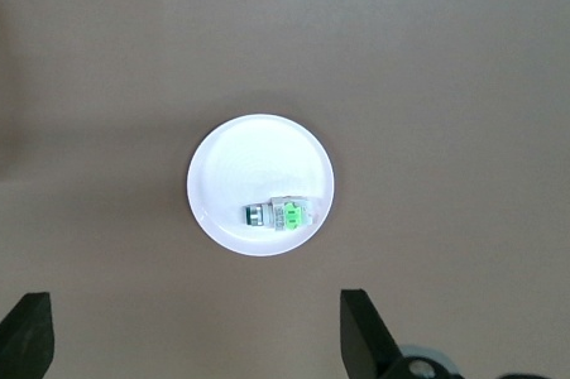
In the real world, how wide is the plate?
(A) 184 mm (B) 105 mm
(A)
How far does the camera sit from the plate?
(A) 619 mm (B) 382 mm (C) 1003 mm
(A)
